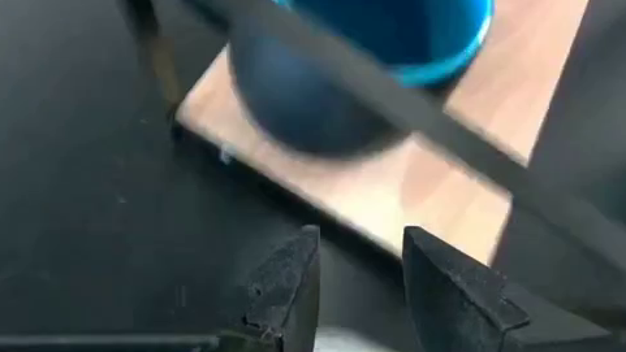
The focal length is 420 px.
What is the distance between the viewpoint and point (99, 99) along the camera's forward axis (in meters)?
0.256

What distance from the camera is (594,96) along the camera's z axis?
0.351m

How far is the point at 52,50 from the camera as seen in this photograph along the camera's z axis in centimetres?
25.6

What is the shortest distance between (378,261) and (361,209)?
0.180 feet

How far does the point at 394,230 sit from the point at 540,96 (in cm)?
13.6

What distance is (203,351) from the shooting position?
0.036 metres

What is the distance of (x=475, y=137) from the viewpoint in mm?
127

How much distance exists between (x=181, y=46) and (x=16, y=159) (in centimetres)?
11.6

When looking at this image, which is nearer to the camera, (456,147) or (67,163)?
(456,147)

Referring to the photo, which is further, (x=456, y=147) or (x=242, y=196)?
(x=242, y=196)

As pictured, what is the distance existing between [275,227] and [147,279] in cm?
7.8

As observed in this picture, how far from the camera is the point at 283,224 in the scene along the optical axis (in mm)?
265

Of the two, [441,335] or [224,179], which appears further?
[224,179]

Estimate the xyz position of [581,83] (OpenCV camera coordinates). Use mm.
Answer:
(229, -79, 350)

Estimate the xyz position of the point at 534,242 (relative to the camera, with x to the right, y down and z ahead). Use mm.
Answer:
(163, 49, 305)

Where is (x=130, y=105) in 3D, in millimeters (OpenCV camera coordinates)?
(-111, -43, 259)

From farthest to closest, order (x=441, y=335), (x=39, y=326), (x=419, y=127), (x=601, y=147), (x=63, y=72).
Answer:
(x=601, y=147)
(x=63, y=72)
(x=39, y=326)
(x=419, y=127)
(x=441, y=335)

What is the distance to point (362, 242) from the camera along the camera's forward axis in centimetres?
27.3

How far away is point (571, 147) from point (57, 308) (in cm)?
37.3

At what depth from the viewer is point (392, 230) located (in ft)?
0.782

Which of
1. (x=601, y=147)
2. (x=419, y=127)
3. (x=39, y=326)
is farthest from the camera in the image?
(x=601, y=147)

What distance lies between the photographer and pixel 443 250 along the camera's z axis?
8.9 centimetres

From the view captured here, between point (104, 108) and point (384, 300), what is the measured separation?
210mm
